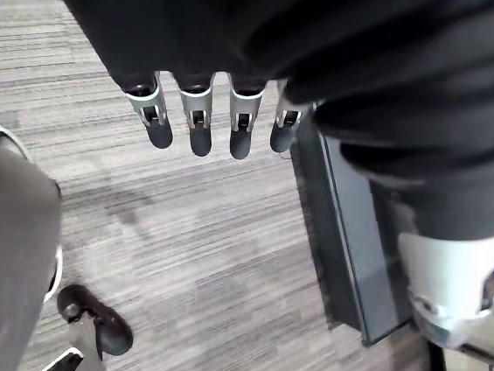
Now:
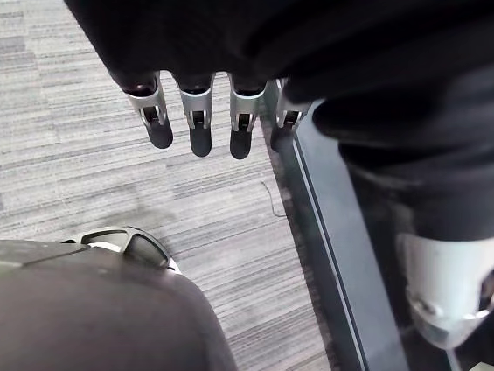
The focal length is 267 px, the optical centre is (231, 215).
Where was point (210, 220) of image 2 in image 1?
[221, 156]
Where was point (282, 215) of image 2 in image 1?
[288, 158]
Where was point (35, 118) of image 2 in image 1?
[46, 33]
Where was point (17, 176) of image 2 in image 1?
[32, 94]
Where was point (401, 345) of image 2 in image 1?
[387, 273]
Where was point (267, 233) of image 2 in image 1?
[273, 173]
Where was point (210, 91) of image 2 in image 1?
on the gripper
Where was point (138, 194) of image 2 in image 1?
hidden
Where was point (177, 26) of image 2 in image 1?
on the gripper
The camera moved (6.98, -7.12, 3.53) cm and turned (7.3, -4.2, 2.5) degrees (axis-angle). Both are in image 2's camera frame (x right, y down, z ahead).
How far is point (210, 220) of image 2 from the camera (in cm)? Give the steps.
In image 1: (221, 156)
Lens distortion: small
Corrected for the turn = (221, 156) rotated by (-7.3, 4.2, -2.5) degrees = (239, 191)
Disparity in x = 239 − 210 = 29 px
Pixels from centre = 239 − 231 = 8 px
Depth = (focal length × move right − pixels from centre × move ahead) / disparity = (267 × 6.98 − 8 × 3.53) / 29 = (1863.66 − 28.24) / 29 = 1835.42 / 29 = 63.3 cm
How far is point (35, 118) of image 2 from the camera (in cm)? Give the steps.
In image 1: (46, 33)
Lens distortion: small
Corrected for the turn = (46, 33) rotated by (-7.3, 4.2, -2.5) degrees = (79, 92)
Disparity in x = 79 − 35 = 44 px
Pixels from centre = 79 − 231 = -152 px
Depth = (focal length × move right − pixels from centre × move ahead) / disparity = (267 × 6.98 − (-152) × 3.53) / 44 = (1863.66 − (-536.56)) / 44 = 2400.22 / 44 = 54.6 cm
